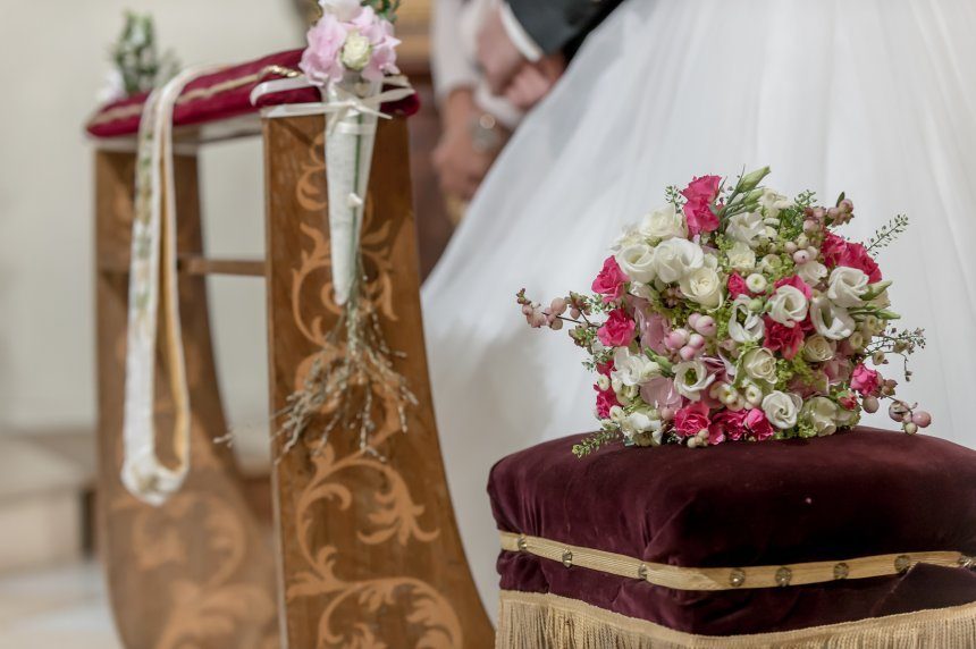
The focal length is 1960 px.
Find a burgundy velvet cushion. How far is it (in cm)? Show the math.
Pixel: (220, 100)
Opposite edges: (89, 120), (415, 95)
Size in pixels = √((415 - 89)² + (120 - 95)²) = 327 px
Actual size ≈ 34.5 cm
Depth = focal length · actual size / size in pixels = 1960 · 34.5 / 327 = 206.8 cm
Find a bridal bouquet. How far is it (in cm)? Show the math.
Pixel: (735, 321)
Opposite edges: (531, 325), (919, 331)
Size in pixels = √((919 - 531)² + (331 - 325)²) = 388 px
Actual size ≈ 32.7 cm
Depth = focal length · actual size / size in pixels = 1960 · 32.7 / 388 = 165.2 cm
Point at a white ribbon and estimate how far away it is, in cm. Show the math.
Pixel: (149, 304)
Opposite edges: (149, 502), (162, 86)
Size in pixels = √((162 - 149)² + (502 - 86)²) = 416 px
Actual size ≈ 46.4 cm
Depth = focal length · actual size / size in pixels = 1960 · 46.4 / 416 = 218.6 cm
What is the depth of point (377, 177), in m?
1.95
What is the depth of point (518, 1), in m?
2.24
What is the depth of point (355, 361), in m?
1.92
